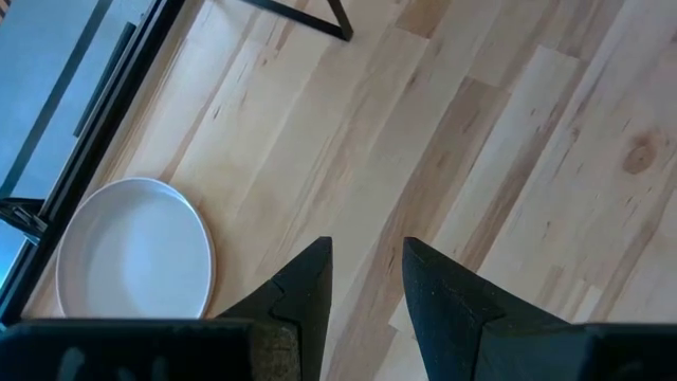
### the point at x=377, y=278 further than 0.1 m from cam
yep

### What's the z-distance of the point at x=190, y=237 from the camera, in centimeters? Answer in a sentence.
The estimated depth of the point at x=190, y=237 from the camera is 35.0 cm.

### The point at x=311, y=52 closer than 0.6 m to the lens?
yep

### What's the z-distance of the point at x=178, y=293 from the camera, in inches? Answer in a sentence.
Seen from the camera, the point at x=178, y=293 lies at a depth of 13.7 in.

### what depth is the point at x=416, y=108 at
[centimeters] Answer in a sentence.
Measured from the camera, the point at x=416, y=108 is 31.6 cm away.

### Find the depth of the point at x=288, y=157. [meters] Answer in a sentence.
The point at x=288, y=157 appears at a camera distance of 0.339 m.

